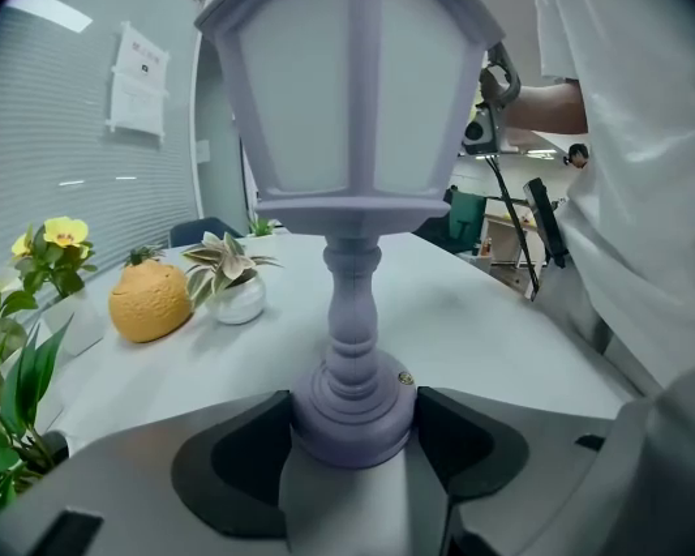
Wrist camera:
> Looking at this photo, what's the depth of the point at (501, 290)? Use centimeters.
25 cm.
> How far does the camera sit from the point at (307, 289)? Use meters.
0.25 m.
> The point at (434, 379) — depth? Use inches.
5 in.
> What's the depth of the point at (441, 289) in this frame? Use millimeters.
253 mm.
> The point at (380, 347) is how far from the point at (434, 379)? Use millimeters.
50 mm.
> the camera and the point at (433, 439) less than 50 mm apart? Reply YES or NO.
NO.
